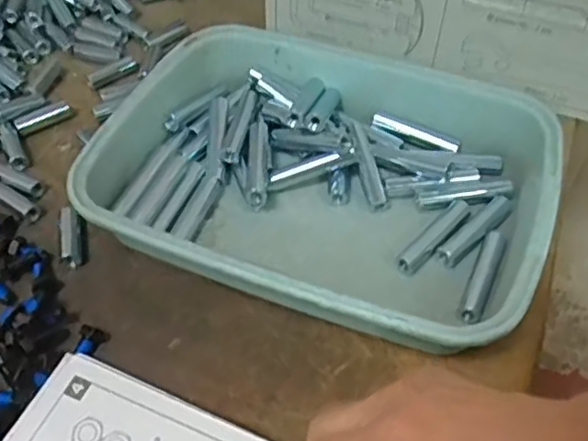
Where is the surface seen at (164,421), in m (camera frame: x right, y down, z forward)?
(-0.073, 0.114, 0.357)

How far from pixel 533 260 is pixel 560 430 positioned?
142mm

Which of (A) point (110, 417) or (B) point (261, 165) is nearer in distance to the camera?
(A) point (110, 417)

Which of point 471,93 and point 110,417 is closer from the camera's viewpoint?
point 110,417

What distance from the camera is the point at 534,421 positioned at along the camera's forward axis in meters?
0.268

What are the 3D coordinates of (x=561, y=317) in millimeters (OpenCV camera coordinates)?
(415, 150, 976)

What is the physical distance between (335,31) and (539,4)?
18.0 centimetres

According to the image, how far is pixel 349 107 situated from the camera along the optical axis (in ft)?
1.788

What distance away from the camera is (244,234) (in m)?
0.471

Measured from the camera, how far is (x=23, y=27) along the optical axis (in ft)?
2.078

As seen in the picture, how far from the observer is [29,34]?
0.631 m

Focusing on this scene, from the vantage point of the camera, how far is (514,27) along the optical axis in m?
0.520

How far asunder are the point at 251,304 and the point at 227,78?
0.734ft

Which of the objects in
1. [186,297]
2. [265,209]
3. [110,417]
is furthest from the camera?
[265,209]

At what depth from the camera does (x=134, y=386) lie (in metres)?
0.371

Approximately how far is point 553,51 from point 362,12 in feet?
0.548

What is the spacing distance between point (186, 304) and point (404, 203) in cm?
18.3

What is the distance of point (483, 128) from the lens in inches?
19.82

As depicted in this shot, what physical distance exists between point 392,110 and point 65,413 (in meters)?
0.342

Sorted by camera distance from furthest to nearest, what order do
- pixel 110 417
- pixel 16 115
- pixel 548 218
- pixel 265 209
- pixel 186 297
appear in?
pixel 16 115
pixel 265 209
pixel 186 297
pixel 548 218
pixel 110 417

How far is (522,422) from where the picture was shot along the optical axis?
0.877 ft

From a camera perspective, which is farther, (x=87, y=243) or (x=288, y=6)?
(x=288, y=6)

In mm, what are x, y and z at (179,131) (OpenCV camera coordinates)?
(-95, -74, 525)
